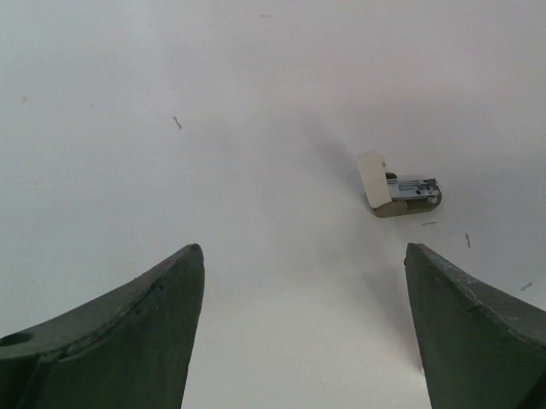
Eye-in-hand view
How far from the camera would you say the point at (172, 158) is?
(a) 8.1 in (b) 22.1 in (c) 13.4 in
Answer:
(c) 13.4 in
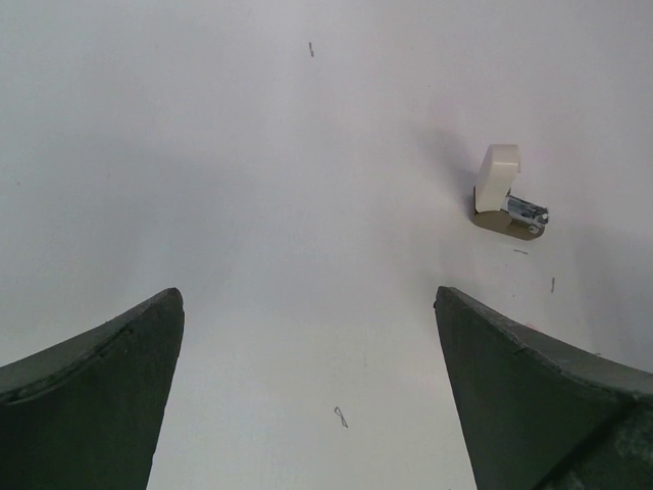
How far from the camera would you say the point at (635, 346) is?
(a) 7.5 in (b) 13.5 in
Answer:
(b) 13.5 in
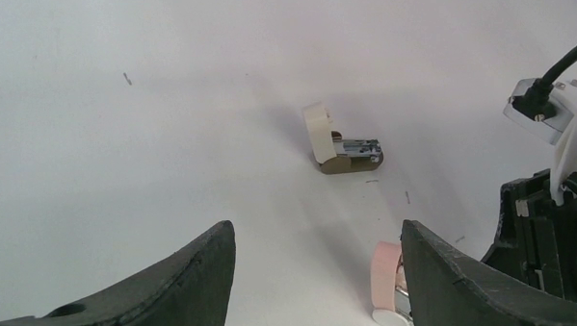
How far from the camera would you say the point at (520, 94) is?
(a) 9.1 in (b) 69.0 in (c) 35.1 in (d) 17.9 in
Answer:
(a) 9.1 in
